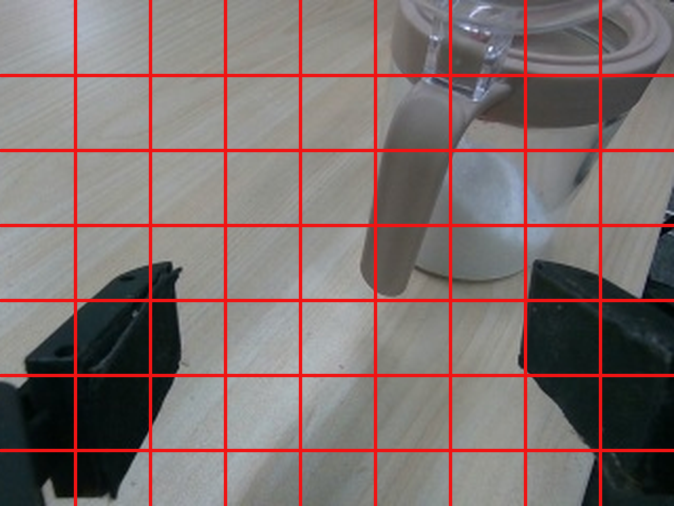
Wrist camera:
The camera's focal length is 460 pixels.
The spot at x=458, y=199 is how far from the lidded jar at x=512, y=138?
approx. 2.9 cm
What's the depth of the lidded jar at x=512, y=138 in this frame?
approx. 13.4 cm
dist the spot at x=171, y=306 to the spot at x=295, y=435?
approx. 7.6 cm
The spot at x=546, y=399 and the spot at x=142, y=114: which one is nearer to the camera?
the spot at x=546, y=399
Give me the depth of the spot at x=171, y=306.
approx. 9.2 cm
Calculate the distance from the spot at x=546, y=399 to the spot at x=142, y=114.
approx. 24.0 cm
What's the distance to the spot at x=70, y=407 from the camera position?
approx. 6.3 cm
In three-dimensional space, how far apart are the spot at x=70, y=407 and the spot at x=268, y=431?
approx. 9.3 cm
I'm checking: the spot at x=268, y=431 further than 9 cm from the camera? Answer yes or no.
yes
